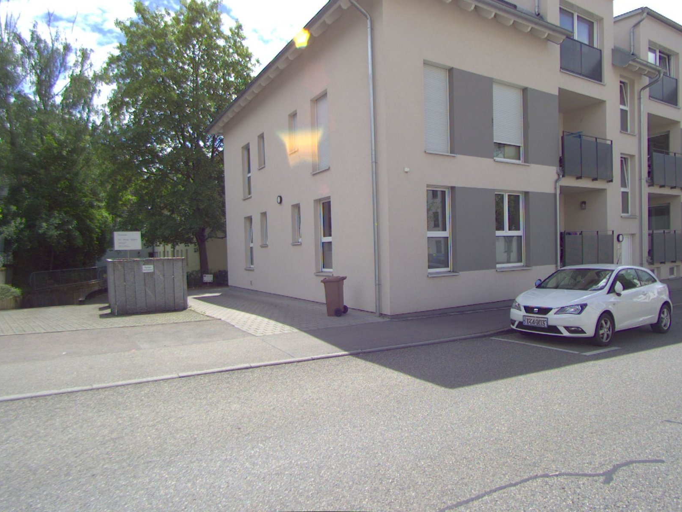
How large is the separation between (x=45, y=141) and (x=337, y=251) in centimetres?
2196

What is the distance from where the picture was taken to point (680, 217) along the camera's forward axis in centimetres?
1783

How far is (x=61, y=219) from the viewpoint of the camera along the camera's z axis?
23.3 meters

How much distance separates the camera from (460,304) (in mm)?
11084

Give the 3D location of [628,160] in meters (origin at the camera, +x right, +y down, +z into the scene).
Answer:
(10.64, -3.38, 15.89)

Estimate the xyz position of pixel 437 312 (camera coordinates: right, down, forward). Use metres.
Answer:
(2.30, 1.32, 10.15)

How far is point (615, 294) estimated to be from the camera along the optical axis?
8.07 metres

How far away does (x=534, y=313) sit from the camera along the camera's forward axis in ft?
26.2

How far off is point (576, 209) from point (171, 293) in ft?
46.8

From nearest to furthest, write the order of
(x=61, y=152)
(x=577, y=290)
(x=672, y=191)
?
1. (x=577, y=290)
2. (x=672, y=191)
3. (x=61, y=152)

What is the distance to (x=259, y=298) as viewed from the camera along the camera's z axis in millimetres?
13763

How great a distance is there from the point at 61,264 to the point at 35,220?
755 centimetres

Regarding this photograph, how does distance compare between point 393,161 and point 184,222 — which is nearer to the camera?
point 393,161

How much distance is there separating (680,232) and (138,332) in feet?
67.9

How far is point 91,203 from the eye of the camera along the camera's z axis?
26706 mm

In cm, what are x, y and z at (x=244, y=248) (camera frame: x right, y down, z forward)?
(-422, -30, 1817)

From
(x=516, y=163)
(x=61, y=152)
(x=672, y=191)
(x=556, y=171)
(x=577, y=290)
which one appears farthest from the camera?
(x=61, y=152)

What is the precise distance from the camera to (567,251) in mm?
13448

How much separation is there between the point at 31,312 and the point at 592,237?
17.2 meters

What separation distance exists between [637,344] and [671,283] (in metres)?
13.3

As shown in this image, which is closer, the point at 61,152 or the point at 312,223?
the point at 312,223

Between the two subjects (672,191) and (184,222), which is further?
(184,222)

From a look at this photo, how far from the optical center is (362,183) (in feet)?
33.9
